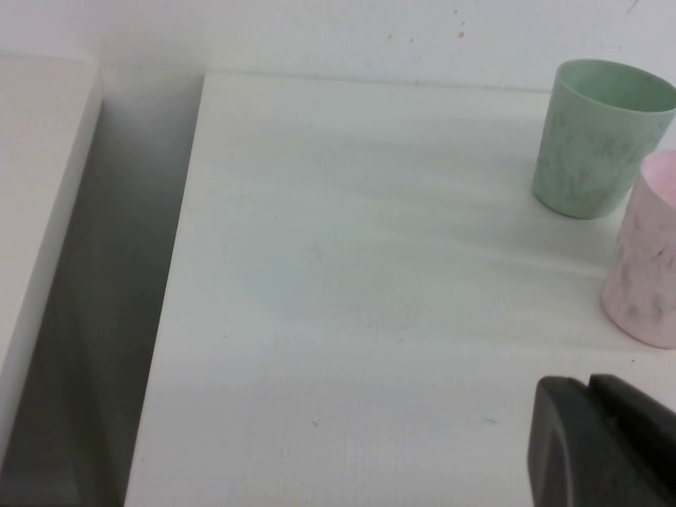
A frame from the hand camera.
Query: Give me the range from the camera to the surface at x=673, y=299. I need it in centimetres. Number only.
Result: 31.6
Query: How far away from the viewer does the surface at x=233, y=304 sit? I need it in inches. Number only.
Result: 13.3
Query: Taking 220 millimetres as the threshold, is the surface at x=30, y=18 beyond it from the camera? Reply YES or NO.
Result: YES
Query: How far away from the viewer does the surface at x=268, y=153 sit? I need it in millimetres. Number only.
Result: 461
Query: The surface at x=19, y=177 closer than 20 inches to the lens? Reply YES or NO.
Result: YES
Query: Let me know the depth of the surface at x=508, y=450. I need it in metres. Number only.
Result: 0.284
